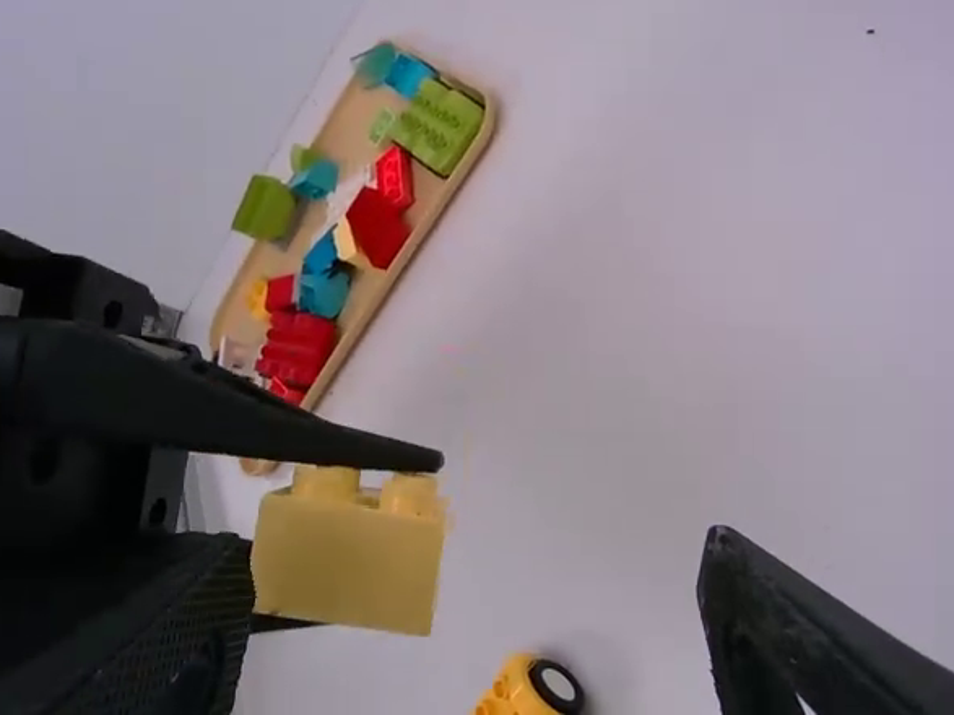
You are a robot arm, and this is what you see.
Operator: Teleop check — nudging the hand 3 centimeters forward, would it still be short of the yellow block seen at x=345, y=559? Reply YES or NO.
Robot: NO
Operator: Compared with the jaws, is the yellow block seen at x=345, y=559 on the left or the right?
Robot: left
